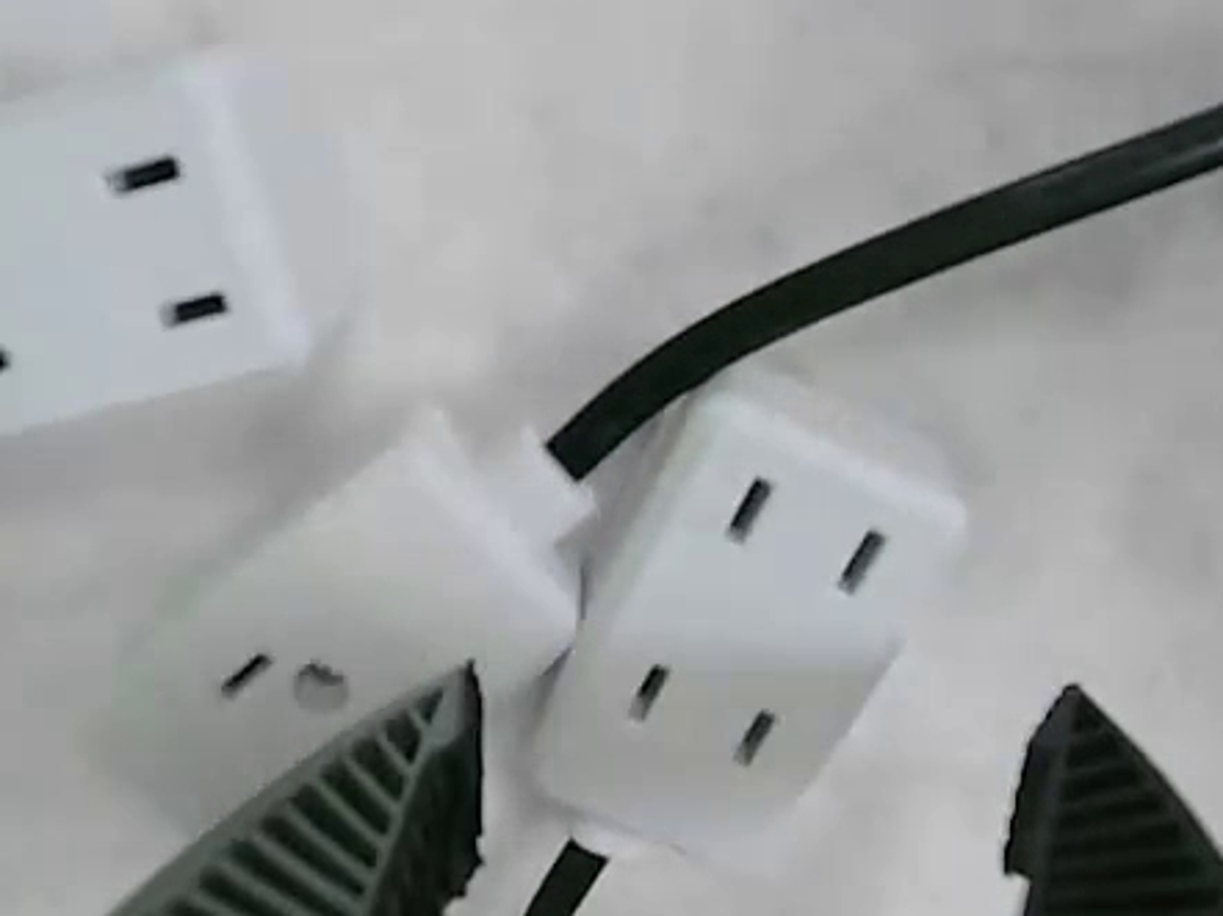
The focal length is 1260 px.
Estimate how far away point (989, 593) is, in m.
0.136
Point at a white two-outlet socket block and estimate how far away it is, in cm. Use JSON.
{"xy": [745, 612], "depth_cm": 12.4}
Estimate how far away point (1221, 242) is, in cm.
11.9
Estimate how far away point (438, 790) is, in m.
0.112
